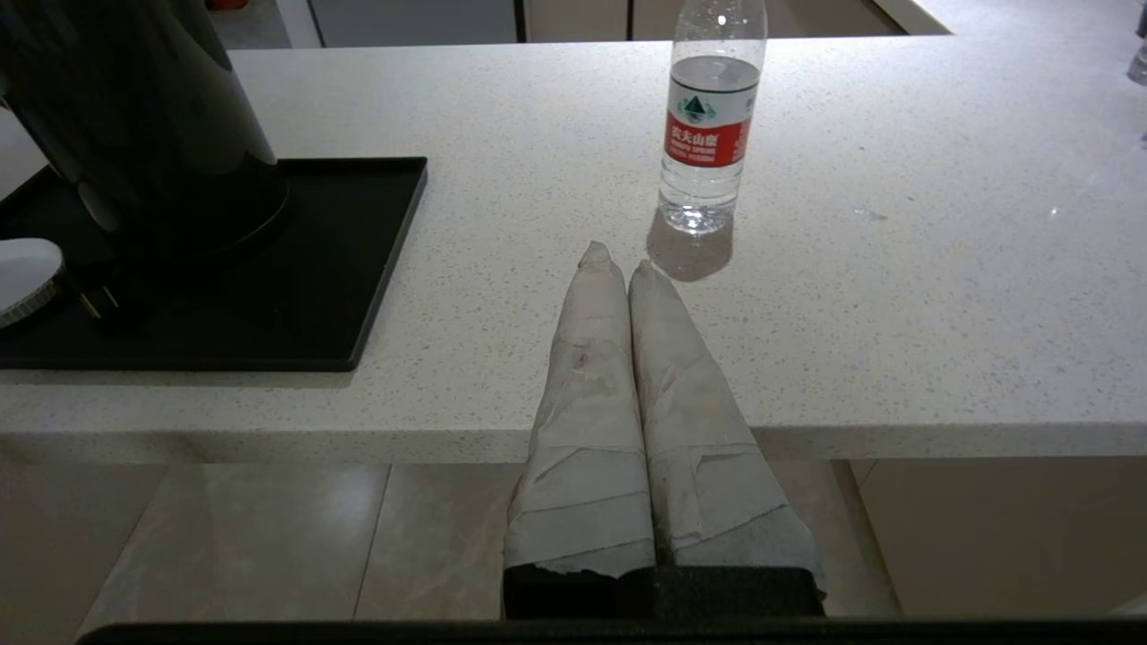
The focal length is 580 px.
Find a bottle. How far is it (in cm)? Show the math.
Location: (699, 101)
Edge pixels: (668, 110), (751, 119)
Size in pixels = sqrt((751 - 668)^2 + (119 - 110)^2) = 83 px
Real size ≈ 5.8 cm
Distance = focal length * real size / size in pixels = 580 * 5.8 / 83 = 40.5 cm
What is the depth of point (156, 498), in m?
1.19
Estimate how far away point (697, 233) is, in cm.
46.0
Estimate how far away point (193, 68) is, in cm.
37.2
